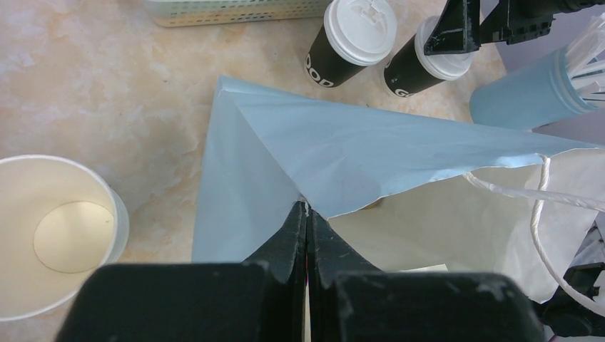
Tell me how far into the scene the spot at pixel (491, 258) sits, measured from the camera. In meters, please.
0.231 m
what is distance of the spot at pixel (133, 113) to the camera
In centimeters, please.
34.8 cm
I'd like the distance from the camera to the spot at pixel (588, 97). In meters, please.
0.434 m
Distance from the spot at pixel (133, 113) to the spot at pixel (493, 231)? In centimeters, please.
37.6 cm
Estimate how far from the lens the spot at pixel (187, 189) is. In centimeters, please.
35.5 cm
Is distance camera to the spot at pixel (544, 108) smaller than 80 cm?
yes
